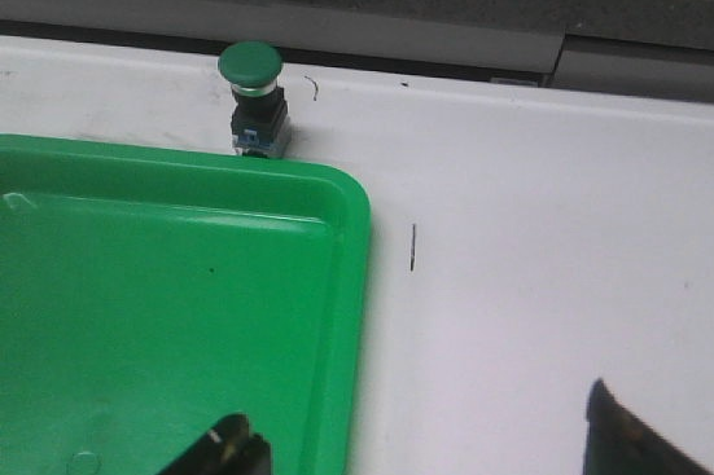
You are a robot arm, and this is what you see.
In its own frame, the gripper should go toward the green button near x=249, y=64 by 4.0 inches to the left and 2.3 inches up.
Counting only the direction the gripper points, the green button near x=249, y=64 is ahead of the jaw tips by 12.1 inches.
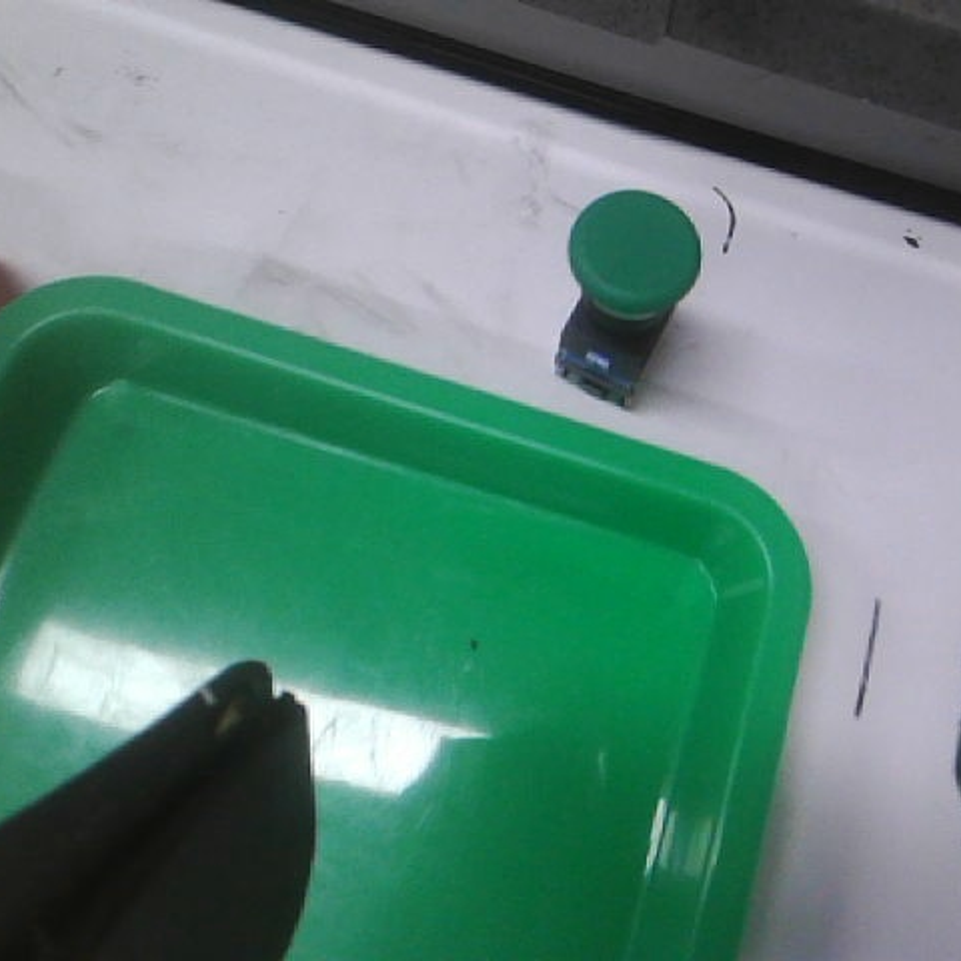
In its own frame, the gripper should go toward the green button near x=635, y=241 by 0.1 inches to the right and 1.2 inches up.
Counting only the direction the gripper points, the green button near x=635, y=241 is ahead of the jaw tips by 7.1 inches.
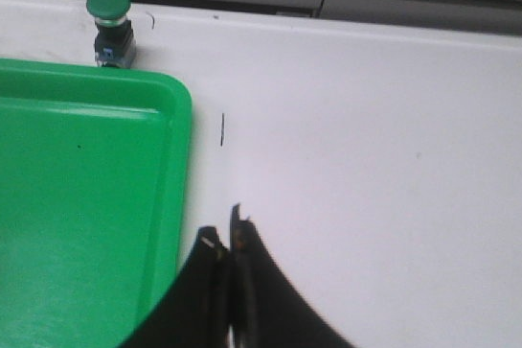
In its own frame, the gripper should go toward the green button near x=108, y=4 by 4.0 inches to the left and 1.2 inches up.
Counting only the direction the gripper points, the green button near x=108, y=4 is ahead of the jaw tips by 12.7 inches.
